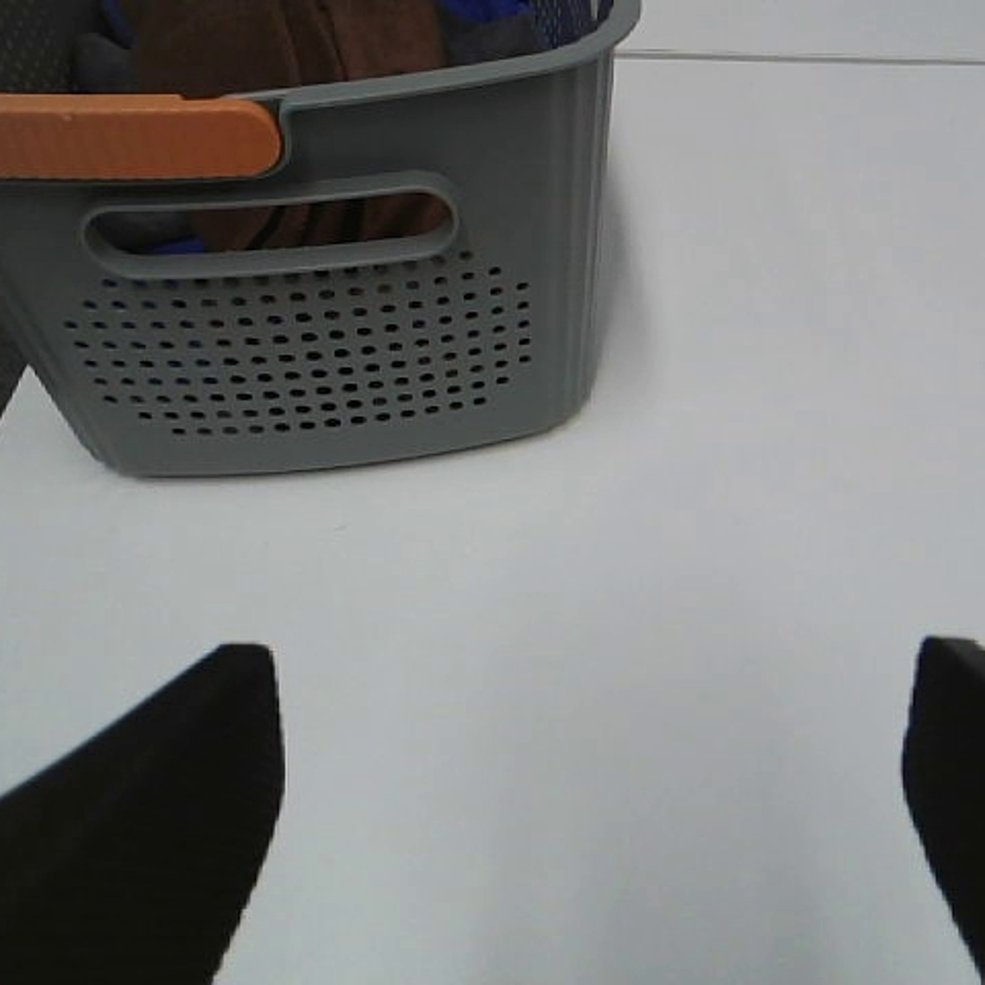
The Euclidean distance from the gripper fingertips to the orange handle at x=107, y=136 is 25.9 centimetres.
